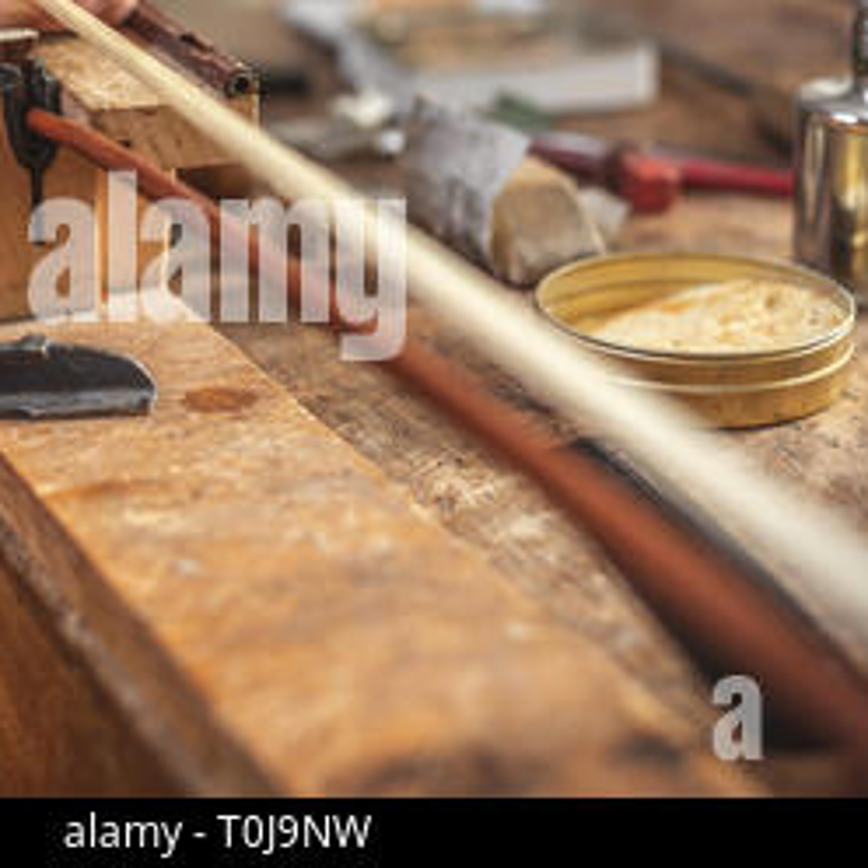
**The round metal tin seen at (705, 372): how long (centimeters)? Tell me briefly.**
About 8.3cm.

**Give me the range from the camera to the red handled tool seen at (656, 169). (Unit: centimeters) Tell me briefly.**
Maybe 89.2cm.

